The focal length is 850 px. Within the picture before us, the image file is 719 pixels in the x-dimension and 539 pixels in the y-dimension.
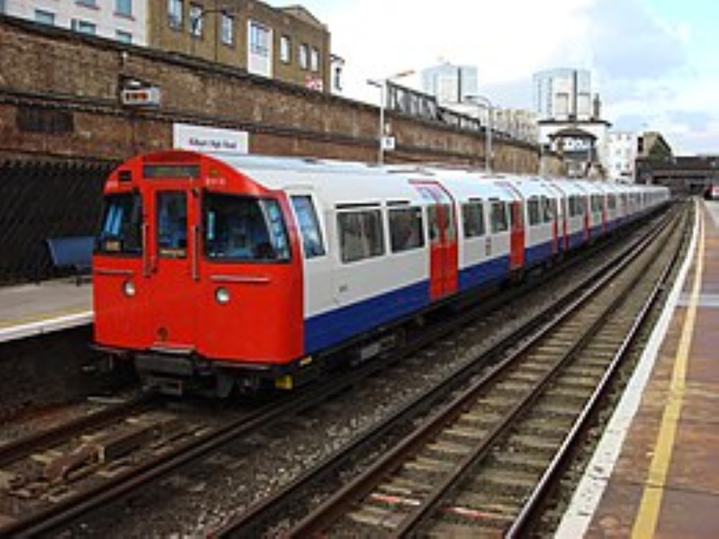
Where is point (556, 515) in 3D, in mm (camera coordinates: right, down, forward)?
(1530, 1909, 6629)

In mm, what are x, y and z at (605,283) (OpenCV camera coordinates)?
(6219, 355, 21656)

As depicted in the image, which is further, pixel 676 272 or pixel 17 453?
pixel 676 272

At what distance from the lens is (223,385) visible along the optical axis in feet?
29.5

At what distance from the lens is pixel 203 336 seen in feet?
28.8

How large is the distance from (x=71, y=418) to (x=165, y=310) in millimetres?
1712

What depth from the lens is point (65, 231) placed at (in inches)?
579

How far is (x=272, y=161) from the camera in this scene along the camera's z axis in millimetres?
9594

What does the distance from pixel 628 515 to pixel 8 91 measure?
37.8ft

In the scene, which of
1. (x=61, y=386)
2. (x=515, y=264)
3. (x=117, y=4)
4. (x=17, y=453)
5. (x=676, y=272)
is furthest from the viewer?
(x=117, y=4)

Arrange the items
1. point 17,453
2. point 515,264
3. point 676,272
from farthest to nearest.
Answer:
point 676,272 > point 515,264 > point 17,453

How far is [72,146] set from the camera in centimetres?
1490

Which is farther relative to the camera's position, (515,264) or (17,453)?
(515,264)

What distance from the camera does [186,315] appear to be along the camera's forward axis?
8867 millimetres

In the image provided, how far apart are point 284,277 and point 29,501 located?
306 centimetres

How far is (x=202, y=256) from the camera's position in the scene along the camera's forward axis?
8750 millimetres

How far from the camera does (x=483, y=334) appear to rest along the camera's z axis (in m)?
14.6

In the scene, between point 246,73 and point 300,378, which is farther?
point 246,73

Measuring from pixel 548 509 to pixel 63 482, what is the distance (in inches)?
162

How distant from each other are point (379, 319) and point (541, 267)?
12.3m

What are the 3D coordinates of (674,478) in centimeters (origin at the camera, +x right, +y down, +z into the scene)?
(241, 160, 654)

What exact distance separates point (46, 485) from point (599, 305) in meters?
13.5

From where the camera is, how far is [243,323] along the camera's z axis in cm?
858
